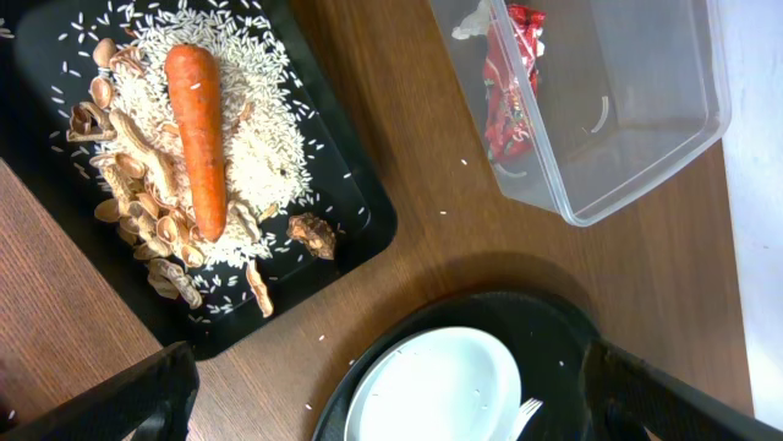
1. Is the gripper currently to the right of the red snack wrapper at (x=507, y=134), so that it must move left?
Nope
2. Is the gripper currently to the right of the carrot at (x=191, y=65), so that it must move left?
Yep
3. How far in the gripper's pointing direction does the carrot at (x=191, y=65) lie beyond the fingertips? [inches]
7.7
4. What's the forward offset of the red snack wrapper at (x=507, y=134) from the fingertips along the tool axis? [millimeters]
242
